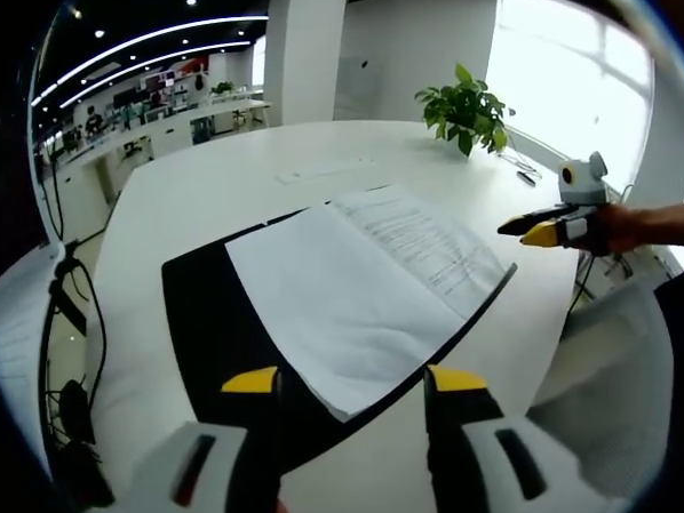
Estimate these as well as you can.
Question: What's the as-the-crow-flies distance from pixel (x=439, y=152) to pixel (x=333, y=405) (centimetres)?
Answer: 92.1 cm

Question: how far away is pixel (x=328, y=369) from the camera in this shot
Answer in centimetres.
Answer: 21.0 cm

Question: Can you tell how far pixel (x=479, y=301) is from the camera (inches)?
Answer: 10.6 in

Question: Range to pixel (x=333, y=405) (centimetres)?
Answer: 18.4 cm

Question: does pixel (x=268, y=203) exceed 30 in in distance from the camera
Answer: No

